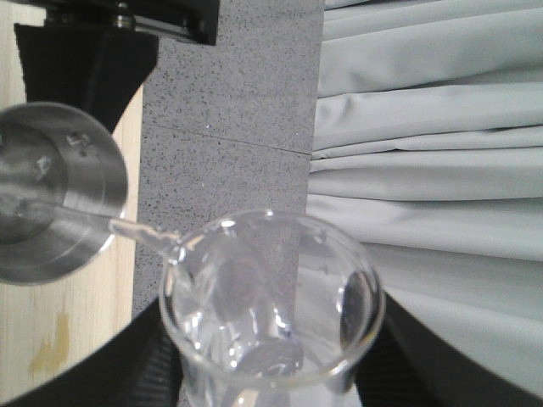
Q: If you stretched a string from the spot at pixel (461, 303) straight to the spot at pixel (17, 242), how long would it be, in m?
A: 0.500 m
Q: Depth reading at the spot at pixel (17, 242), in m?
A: 0.116 m
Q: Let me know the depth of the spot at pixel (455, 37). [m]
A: 0.496 m
